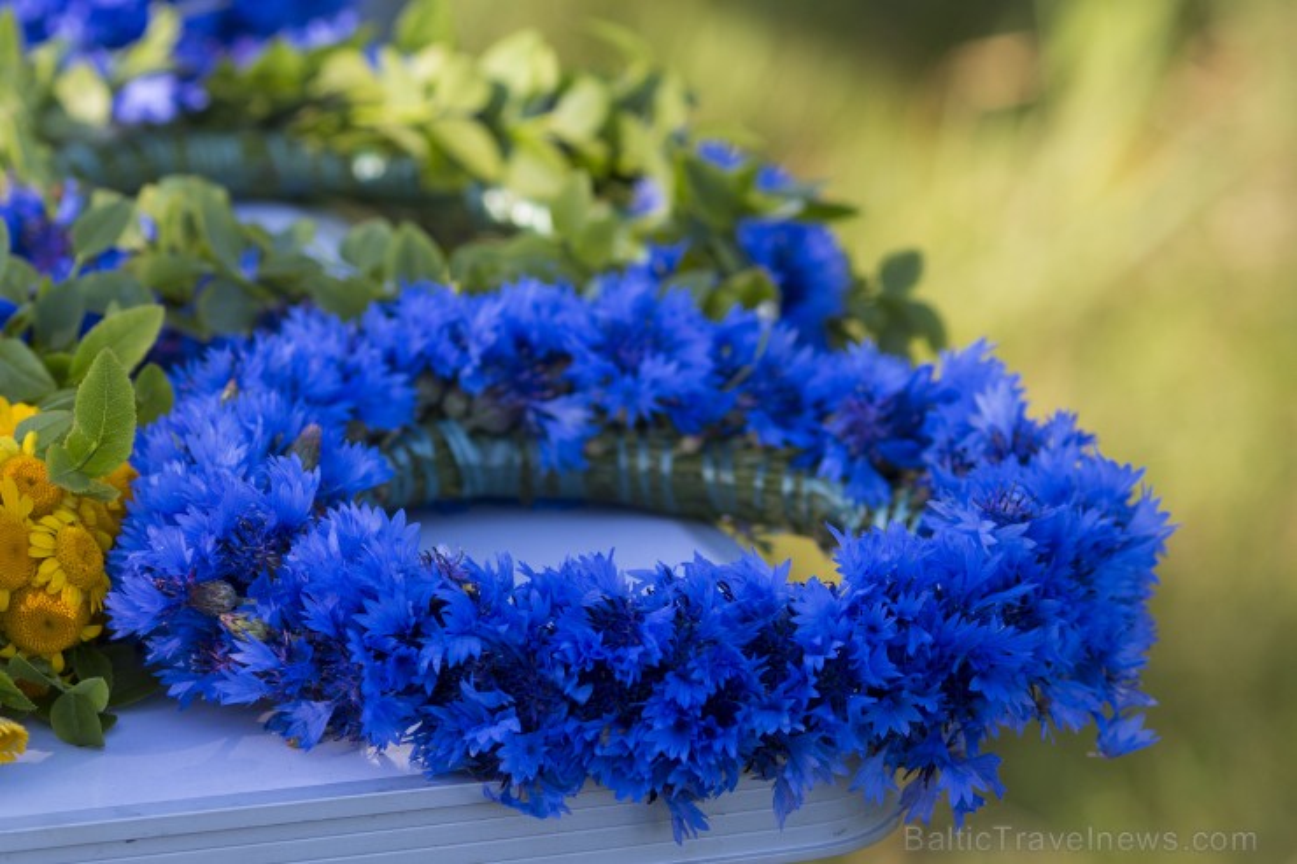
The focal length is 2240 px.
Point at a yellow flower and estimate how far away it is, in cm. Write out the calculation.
Pixel: (70, 558)
Edges: (49, 516), (97, 610)
Apparent size = √((97 - 49)² + (610 - 516)²) = 106 px
Actual size ≈ 2.9 cm
Distance from the camera = focal length × actual size / apparent size = 2240 × 2.9 / 106 = 61.3 cm
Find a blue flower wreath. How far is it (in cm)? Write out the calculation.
Pixel: (652, 647)
Edges: (135, 507), (1143, 594)
Apparent size = √((1143 - 135)² + (594 - 507)²) = 1012 px
Actual size ≈ 27.7 cm
Distance from the camera = focal length × actual size / apparent size = 2240 × 27.7 / 1012 = 61.3 cm
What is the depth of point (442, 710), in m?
0.58
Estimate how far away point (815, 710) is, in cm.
58.3
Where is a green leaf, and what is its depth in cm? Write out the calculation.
Pixel: (102, 419)
Edges: (90, 475), (114, 354)
Apparent size = √((114 - 90)² + (475 - 354)²) = 123 px
Actual size ≈ 3.4 cm
Distance from the camera = focal length × actual size / apparent size = 2240 × 3.4 / 123 = 61.9 cm
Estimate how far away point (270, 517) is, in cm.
60.9
